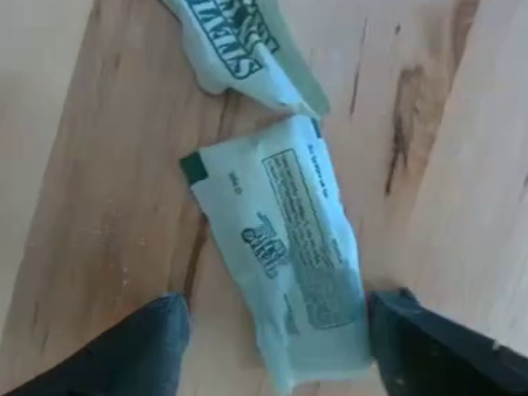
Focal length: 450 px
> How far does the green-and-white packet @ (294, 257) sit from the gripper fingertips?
13 millimetres.
